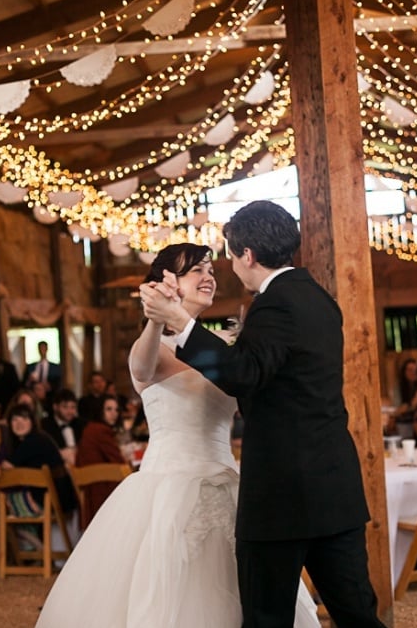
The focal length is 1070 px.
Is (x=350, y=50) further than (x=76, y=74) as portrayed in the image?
No

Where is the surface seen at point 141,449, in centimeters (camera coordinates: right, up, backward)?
(-48, -97, -770)

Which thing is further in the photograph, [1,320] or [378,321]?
[378,321]

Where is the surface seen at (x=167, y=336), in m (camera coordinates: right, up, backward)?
(-0.13, -0.07, -3.33)

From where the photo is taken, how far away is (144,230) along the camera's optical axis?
37.0 feet

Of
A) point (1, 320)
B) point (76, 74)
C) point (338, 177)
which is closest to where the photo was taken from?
point (338, 177)

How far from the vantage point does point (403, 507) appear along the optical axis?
5.68 m

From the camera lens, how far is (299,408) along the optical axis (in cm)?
262

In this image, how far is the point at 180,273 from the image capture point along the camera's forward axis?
326 cm

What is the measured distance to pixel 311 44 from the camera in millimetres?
4622

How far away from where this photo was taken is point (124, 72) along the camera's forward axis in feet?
38.7

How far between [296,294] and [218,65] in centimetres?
1006

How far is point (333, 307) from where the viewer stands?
2.74 m

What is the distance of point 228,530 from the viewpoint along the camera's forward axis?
3066 millimetres

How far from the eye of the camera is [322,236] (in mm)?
4541

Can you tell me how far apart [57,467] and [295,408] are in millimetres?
4480

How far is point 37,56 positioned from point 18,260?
7.04 metres

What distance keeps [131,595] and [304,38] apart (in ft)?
8.66

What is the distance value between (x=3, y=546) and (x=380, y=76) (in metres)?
7.35

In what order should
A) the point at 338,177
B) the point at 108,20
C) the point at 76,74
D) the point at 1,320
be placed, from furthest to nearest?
1. the point at 1,320
2. the point at 108,20
3. the point at 76,74
4. the point at 338,177

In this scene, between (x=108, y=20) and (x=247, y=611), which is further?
(x=108, y=20)

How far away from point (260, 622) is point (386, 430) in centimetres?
710

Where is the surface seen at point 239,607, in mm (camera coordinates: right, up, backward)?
(85, -807, -2978)
